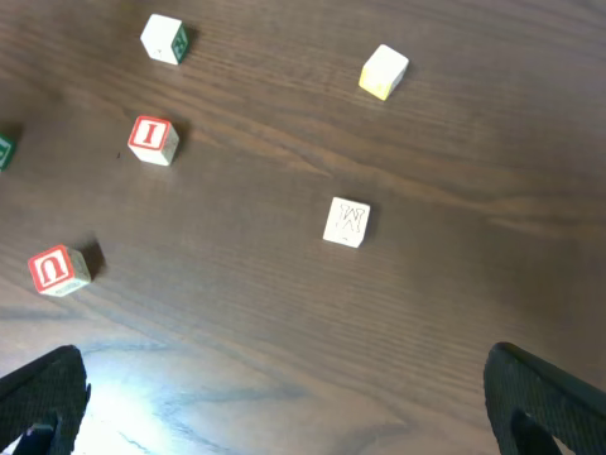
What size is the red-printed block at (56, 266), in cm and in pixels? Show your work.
Actual span ≈ 3.7 cm
Edges: (49, 250), (68, 292)
Span in pixels = √((68 - 49)² + (292 - 250)²) = 46 px
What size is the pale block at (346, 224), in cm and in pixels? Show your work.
Actual span ≈ 3.4 cm
Edges: (342, 243), (352, 201)
Span in pixels = √((352 - 342)² + (243 - 201)²) = 43 px
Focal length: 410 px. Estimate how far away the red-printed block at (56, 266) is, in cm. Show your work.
Distance from the camera = focal length · actual span / span in pixels = 410 · 3.7 / 46 = 33.0 cm
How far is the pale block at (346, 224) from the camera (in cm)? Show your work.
Distance from the camera = focal length · actual span / span in pixels = 410 · 3.4 / 43 = 32.4 cm
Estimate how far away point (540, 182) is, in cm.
35.9
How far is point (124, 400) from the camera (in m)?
0.322
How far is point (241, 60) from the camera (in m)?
0.403
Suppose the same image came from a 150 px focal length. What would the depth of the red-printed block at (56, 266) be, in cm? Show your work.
Distance from the camera = focal length · actual span / span in pixels = 150 · 3.7 / 46 = 12.1 cm
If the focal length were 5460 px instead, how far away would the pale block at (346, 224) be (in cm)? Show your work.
Distance from the camera = focal length · actual span / span in pixels = 5460 · 3.4 / 43 = 431.7 cm
